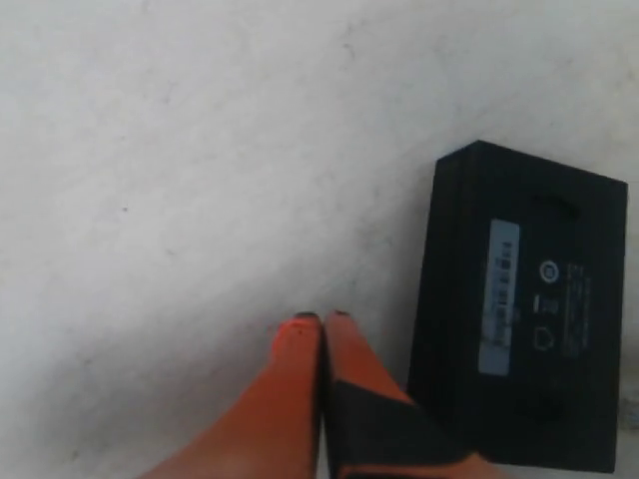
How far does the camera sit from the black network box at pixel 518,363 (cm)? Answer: About 12 centimeters
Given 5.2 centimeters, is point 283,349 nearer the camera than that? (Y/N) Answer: N
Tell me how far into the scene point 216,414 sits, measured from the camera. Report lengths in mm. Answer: About 127 millimeters
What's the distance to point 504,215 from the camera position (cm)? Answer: About 13 centimeters
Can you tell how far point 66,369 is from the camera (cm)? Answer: About 12 centimeters
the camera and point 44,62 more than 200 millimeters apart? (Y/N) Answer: N
